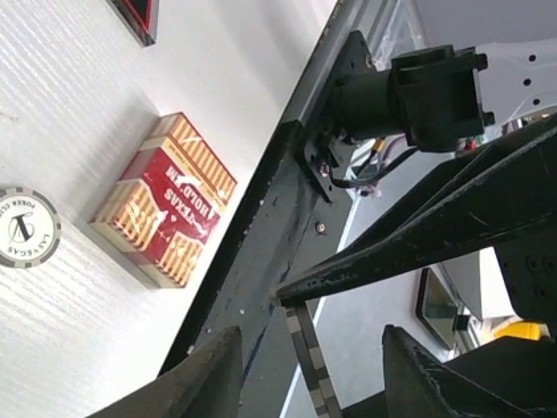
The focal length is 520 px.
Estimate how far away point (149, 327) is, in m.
0.324
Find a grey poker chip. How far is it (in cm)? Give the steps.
Location: (19, 226)
Edges: (19, 187), (19, 267)
Span in the image = 267 - 187 = 80 px
Actual span: about 3.9 cm
Depth = focal length * actual span / span in the image = 520 * 3.9 / 80 = 25.4 cm
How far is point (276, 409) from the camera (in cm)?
43.1
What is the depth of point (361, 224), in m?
0.574
